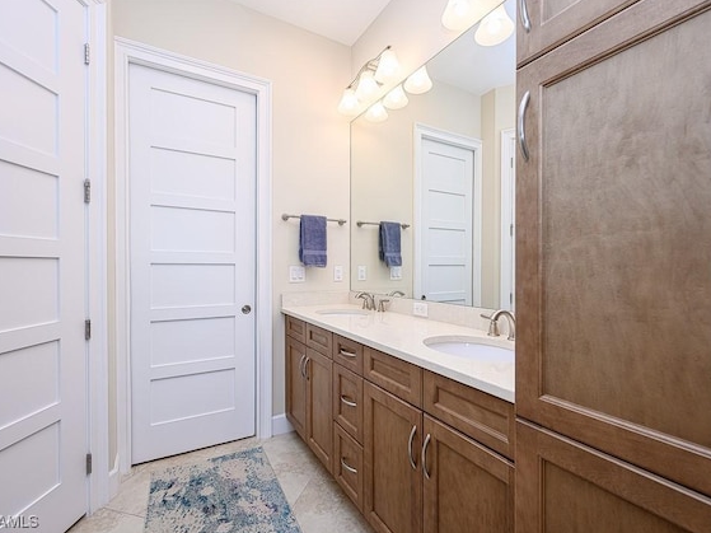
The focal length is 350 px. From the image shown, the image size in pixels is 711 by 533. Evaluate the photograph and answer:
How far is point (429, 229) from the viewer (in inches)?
79.2

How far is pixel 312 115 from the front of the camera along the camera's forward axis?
253 centimetres

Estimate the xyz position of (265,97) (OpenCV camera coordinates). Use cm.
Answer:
(-61, -115, 235)

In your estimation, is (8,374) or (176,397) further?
(176,397)

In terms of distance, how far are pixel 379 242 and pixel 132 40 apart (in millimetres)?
1867

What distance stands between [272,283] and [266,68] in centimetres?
146

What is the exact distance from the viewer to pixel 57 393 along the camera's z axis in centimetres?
149

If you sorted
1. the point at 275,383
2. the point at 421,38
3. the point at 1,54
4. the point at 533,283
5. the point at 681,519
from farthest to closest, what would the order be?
1. the point at 275,383
2. the point at 421,38
3. the point at 1,54
4. the point at 533,283
5. the point at 681,519

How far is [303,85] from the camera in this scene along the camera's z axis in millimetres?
2496

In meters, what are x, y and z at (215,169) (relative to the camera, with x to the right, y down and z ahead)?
(-0.90, -0.62, 2.24)

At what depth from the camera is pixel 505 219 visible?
155 cm

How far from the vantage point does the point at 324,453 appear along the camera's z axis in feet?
5.84

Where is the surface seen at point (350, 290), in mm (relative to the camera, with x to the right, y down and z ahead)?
(-38, 185, 2651)

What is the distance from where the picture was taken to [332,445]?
170cm

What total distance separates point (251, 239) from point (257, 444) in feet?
4.40

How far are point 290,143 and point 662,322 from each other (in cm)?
231

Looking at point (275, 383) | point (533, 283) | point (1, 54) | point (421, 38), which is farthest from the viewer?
point (275, 383)

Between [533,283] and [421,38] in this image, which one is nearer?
[533,283]

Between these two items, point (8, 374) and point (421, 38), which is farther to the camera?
point (421, 38)

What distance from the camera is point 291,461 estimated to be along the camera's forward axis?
2.05 m

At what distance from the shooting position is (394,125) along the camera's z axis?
89.6 inches

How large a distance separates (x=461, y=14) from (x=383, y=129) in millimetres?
835

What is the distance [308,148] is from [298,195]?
36 cm
